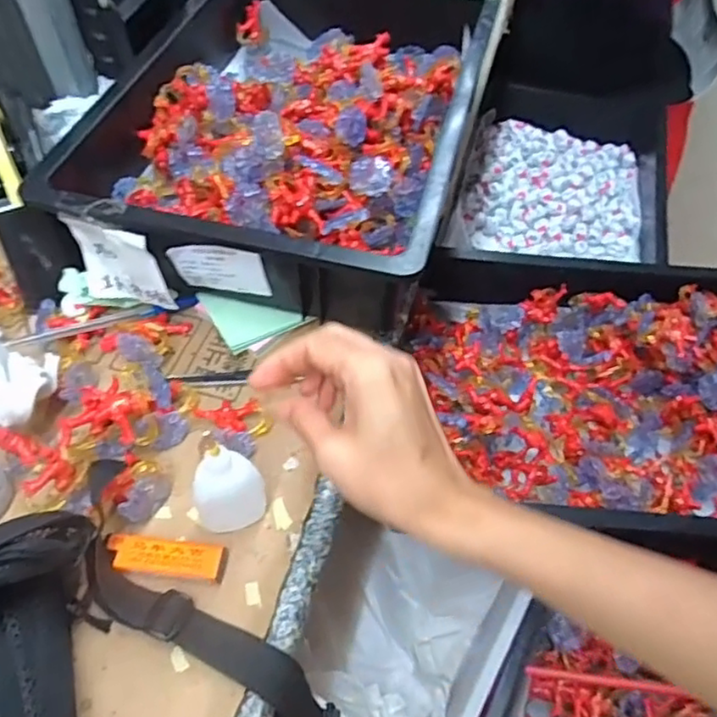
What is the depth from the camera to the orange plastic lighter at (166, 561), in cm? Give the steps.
Opposite edges: (107, 547), (225, 561)
Actual span across the line of sight ≈ 7.6 cm
Apparent span = √((225 - 107)² + (561 - 547)²) = 119 px
Focal length ≈ 640 px
Depth = focal length · actual span / apparent span = 640 · 7.6 / 119 = 40.9 cm
